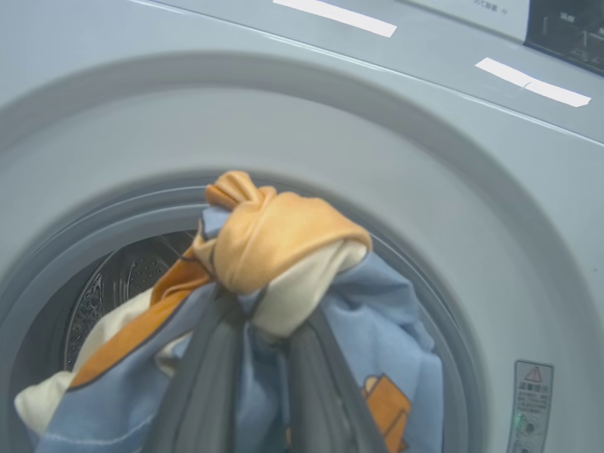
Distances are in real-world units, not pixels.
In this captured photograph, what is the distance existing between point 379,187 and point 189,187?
0.338 feet

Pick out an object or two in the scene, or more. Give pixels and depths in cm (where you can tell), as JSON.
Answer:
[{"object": "grey gasket", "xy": [33, 277]}, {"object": "clothes", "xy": [272, 245]}, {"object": "perforated steel drum", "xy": [121, 284]}, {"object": "small warning sticker", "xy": [531, 397], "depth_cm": 19.1}, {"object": "washing machine", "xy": [435, 189], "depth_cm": 17.2}]

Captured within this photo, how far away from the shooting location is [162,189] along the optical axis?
6.45 inches

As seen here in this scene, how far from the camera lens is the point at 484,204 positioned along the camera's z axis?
0.174 m

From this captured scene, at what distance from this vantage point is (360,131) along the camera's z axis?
6.67 inches

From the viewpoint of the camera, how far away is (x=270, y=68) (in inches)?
6.06

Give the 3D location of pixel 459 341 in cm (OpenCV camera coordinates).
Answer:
(8.8, 6.5, 18.3)

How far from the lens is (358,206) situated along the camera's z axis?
0.555 ft

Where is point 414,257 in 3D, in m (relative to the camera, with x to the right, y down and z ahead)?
(0.060, 0.017, 0.174)

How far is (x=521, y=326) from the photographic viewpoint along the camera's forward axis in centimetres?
18.5

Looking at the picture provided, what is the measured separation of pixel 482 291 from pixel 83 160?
23.1 cm

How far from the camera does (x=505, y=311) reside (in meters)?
0.183

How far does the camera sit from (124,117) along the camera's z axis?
15.8 centimetres

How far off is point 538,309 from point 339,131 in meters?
0.148

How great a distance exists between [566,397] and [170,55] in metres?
0.287
